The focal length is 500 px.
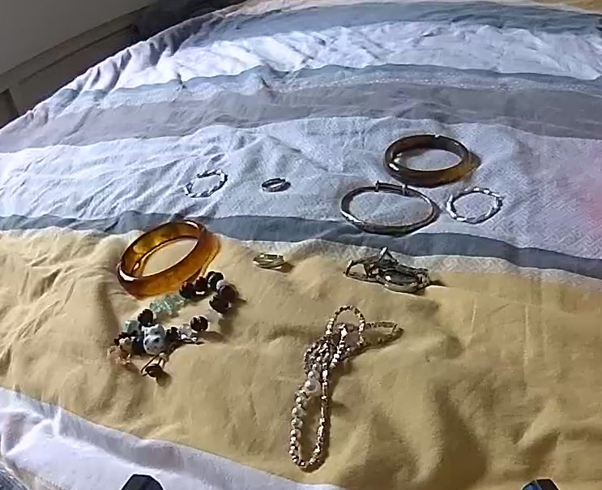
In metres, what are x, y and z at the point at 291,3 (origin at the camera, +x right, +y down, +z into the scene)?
(-0.042, -0.750, 1.417)

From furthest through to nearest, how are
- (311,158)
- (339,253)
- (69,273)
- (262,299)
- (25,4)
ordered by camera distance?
1. (25,4)
2. (311,158)
3. (69,273)
4. (339,253)
5. (262,299)

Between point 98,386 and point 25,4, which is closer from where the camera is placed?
point 98,386

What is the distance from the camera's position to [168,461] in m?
0.216

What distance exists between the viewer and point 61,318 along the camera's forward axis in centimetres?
33.0

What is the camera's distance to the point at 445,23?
932 mm

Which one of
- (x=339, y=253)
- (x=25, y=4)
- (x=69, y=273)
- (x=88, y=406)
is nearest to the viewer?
(x=88, y=406)

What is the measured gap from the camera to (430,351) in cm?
24.3

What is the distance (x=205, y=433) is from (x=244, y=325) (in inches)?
2.86

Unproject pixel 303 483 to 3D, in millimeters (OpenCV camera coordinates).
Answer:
(0, 100, 195)

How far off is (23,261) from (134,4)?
1933 mm

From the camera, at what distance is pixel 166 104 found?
0.750 metres

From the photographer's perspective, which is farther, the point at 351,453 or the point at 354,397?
the point at 354,397

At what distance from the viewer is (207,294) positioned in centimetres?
31.5

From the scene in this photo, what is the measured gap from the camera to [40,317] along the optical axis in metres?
0.341

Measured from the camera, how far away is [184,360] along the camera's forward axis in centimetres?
26.9

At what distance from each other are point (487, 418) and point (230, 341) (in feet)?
0.476

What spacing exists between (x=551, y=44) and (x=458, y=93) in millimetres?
364

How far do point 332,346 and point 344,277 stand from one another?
0.199ft

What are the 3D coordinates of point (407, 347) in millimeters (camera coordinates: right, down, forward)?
(55, 52, 249)

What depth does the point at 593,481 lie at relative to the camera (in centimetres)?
16.9

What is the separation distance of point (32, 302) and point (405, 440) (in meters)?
0.314
